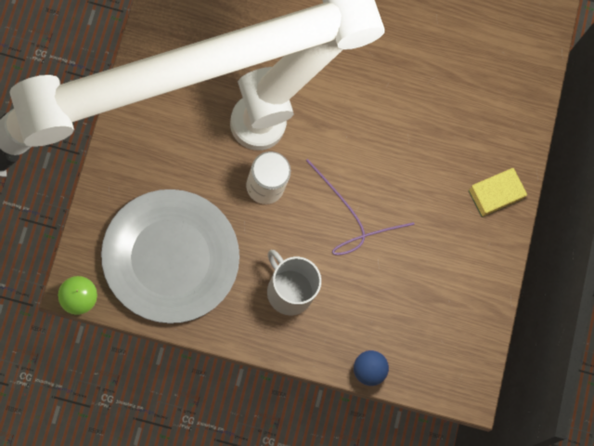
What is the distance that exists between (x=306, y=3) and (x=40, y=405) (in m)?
1.142

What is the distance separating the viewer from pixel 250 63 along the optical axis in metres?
2.381

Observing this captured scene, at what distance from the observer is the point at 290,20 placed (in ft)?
7.797

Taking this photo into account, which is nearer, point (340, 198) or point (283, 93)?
point (283, 93)

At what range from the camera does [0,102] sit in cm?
353.0

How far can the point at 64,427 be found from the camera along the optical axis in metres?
3.343

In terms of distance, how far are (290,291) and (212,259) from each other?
0.162 m

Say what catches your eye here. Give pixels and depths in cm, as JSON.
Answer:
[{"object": "can", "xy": [268, 177], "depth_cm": 270.5}]

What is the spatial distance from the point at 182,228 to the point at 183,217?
0.020m

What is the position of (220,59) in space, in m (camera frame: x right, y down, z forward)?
(-0.125, -0.267, 2.357)

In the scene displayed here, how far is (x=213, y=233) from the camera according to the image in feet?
9.078

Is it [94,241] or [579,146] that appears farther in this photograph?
[579,146]

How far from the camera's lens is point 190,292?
8.977ft

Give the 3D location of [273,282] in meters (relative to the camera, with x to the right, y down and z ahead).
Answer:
(-0.044, 0.110, 2.663)

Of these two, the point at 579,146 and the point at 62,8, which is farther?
the point at 62,8

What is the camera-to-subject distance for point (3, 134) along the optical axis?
2394 mm

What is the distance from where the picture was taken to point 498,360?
9.134ft

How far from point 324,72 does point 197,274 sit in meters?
0.489
